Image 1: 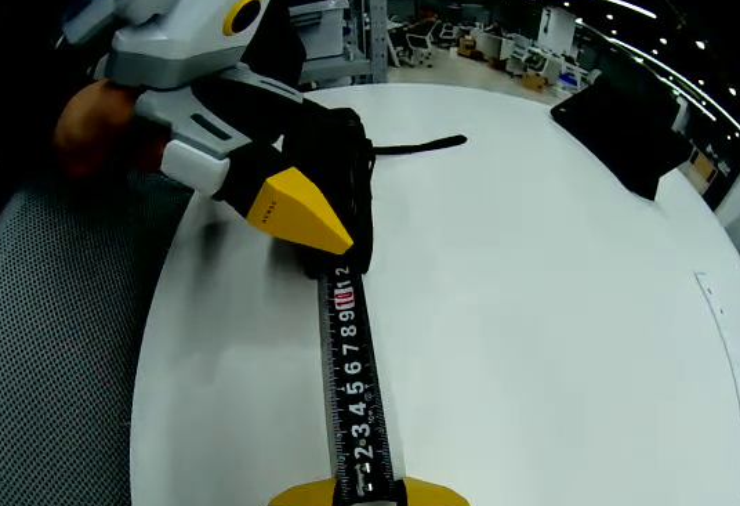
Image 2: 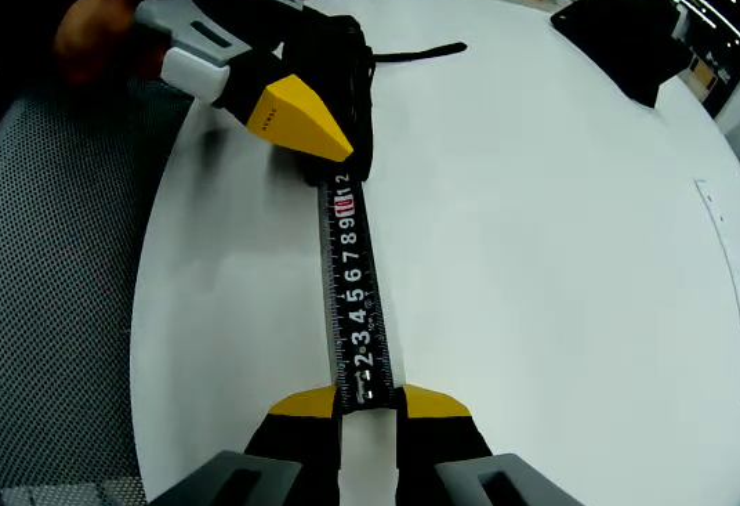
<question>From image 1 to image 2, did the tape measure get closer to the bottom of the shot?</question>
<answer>no</answer>
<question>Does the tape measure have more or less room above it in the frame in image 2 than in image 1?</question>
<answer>less</answer>
